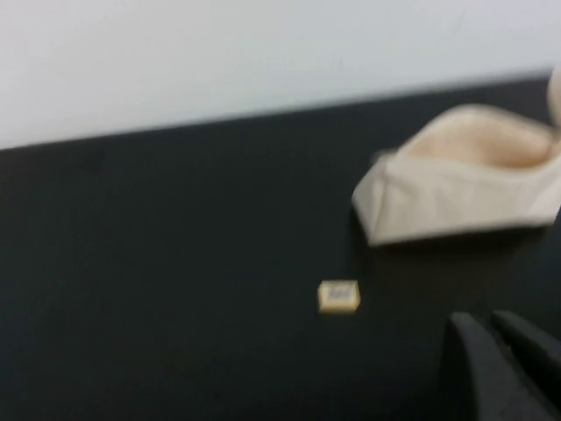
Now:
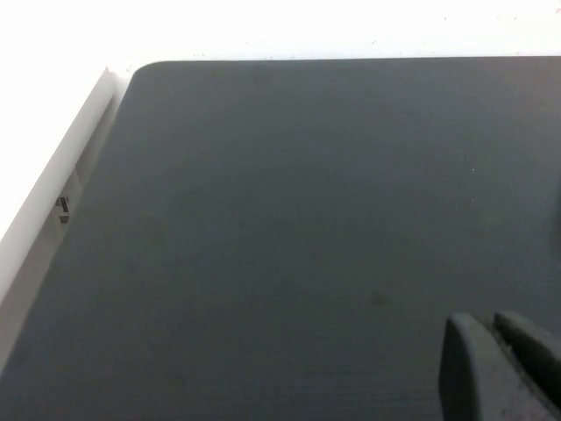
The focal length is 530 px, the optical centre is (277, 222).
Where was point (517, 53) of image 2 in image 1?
[304, 99]
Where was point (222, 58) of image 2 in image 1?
[40, 141]
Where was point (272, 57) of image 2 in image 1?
[89, 133]
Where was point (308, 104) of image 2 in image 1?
[126, 203]
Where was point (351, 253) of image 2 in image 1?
[172, 369]
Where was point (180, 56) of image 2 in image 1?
out of view
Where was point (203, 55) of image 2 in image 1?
[21, 141]
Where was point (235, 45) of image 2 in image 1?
[50, 127]
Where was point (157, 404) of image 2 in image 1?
out of view
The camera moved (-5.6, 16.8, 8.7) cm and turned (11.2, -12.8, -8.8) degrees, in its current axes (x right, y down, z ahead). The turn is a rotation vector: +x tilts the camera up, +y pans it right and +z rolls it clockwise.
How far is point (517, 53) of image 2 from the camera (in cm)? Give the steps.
Match in image 1: (304, 99)
Lens distortion: small
Without the rotation = (304, 99) rotated by (-11.2, 12.8, 8.8) degrees = (435, 217)
Shift in y = 217 - 53 = 164 px
Pixels from centre = 217 - 222 = -5 px
Depth = (focal length · move down - pixels from centre · move ahead) / shift = (530 · 16.8 - (-5) · 8.7) / 164 = (8904 - (-43.5)) / 164 = 8947.5 / 164 = 54.6 cm
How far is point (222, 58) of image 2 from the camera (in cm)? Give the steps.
Match in image 1: (40, 141)
Lens distortion: small
Without the rotation = (40, 141) rotated by (-11.2, 12.8, 8.8) degrees = (179, 223)
Shift in y = 223 - 58 = 165 px
Pixels from centre = 223 - 222 = 1 px
Depth = (focal length · move down - pixels from centre · move ahead) / shift = (530 · 16.8 - 1 · 8.7) / 165 = (8904 - 8.7) / 165 = 8895.3 / 165 = 53.9 cm
